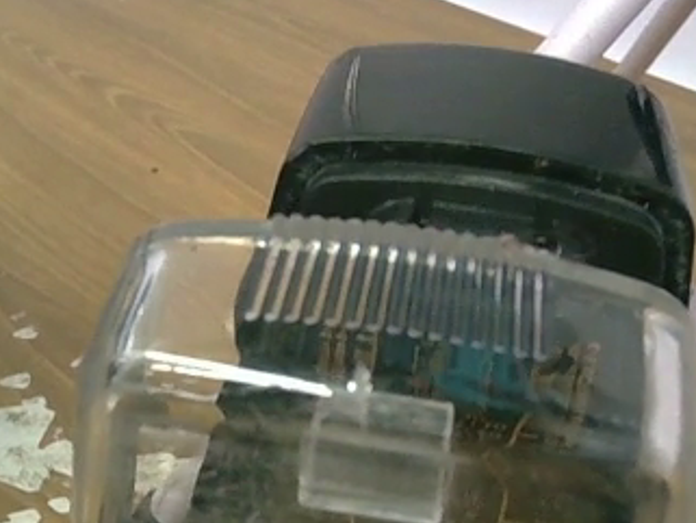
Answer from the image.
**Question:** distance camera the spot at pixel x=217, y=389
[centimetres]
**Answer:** 6.3 cm

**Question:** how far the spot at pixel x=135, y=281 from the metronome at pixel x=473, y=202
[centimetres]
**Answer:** 3.1 cm

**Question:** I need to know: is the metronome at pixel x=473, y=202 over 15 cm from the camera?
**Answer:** No

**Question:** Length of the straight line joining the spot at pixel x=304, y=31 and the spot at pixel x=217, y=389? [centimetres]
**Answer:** 57.1 cm

